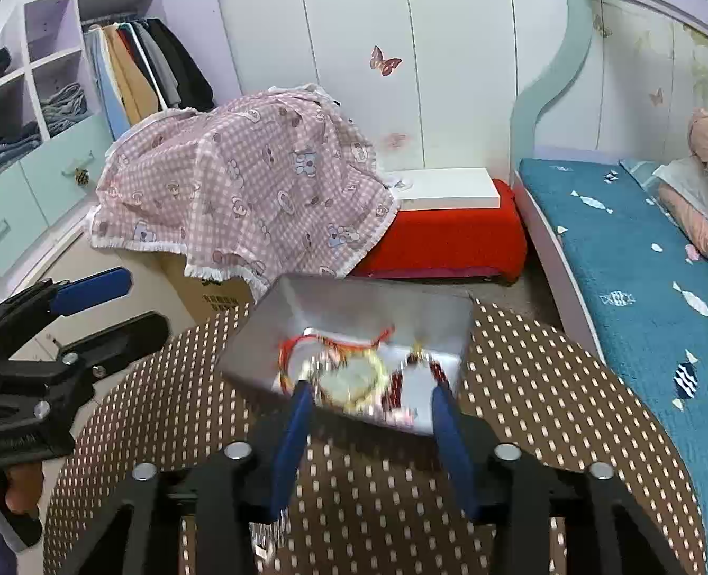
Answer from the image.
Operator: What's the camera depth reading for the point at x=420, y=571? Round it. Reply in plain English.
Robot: The camera's distance to the point at x=420, y=571 comes out to 13 cm.
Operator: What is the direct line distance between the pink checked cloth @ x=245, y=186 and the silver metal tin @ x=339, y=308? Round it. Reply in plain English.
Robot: distance from the pink checked cloth @ x=245, y=186 to the silver metal tin @ x=339, y=308 is roughly 62 cm
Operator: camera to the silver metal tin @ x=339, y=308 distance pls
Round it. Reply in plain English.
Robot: The distance from the camera to the silver metal tin @ x=339, y=308 is 24 cm.
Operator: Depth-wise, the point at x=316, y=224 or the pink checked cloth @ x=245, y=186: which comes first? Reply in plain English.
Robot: Between the point at x=316, y=224 and the pink checked cloth @ x=245, y=186, the one closer to the camera is the pink checked cloth @ x=245, y=186.
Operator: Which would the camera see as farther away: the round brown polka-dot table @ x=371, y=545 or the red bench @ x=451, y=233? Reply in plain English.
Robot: From the camera's viewpoint, the farther of the round brown polka-dot table @ x=371, y=545 and the red bench @ x=451, y=233 is the red bench.
